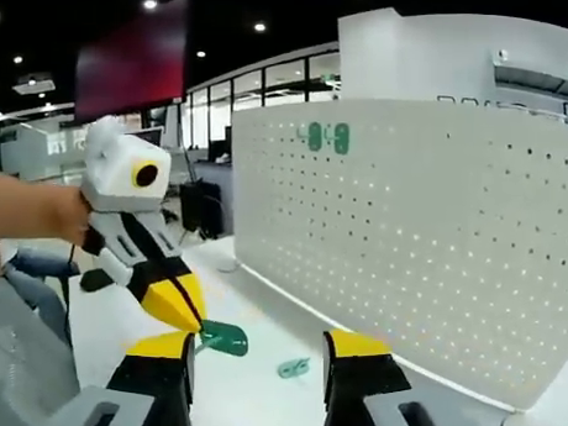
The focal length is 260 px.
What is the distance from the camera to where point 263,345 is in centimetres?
38.4

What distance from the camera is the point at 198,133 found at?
5.536 m

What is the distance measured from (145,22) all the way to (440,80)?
101.50 inches

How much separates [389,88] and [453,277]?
251.3 cm

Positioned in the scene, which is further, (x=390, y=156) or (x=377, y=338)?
(x=377, y=338)

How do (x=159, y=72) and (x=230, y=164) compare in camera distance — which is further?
(x=230, y=164)

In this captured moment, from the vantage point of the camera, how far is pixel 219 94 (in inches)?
203.40

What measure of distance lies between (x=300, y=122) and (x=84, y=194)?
333mm

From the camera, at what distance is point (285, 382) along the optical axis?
1.022 ft

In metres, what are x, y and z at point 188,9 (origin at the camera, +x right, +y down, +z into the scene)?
(-0.254, -0.583, 0.537)

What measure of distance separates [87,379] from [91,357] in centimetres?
5.0

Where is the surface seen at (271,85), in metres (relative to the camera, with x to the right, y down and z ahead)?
(-0.196, -2.308, 4.342)

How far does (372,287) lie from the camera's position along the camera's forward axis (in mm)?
366

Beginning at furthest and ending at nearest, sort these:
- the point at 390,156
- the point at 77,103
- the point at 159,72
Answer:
the point at 77,103, the point at 159,72, the point at 390,156

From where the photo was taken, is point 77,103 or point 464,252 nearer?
point 464,252

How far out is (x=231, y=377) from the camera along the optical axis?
0.312 metres

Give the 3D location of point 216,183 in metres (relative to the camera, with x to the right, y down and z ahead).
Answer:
(-0.703, -0.312, 2.667)

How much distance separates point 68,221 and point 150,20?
75.3 centimetres

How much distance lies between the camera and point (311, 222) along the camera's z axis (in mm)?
437

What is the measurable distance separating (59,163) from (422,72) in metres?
6.450

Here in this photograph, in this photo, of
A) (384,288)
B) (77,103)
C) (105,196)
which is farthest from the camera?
(77,103)

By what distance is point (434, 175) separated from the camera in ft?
0.893

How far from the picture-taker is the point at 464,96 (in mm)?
1890
